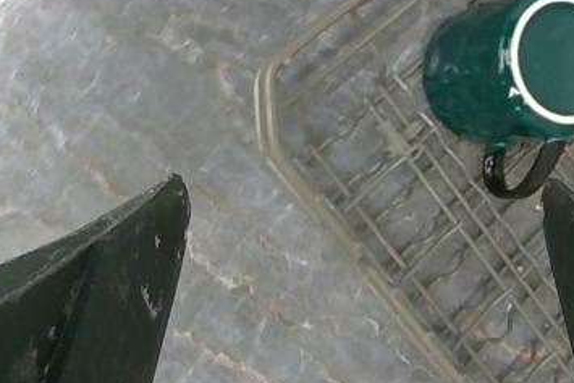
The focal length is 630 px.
Question: If the dark green mug had to be moved to sit on the centre marker, should it go left or right?
Answer: left

Question: If the robot's leftward approach in the camera view was meant to end in line with the dark green mug, which error did it make, stopped short or overshot?
Answer: overshot

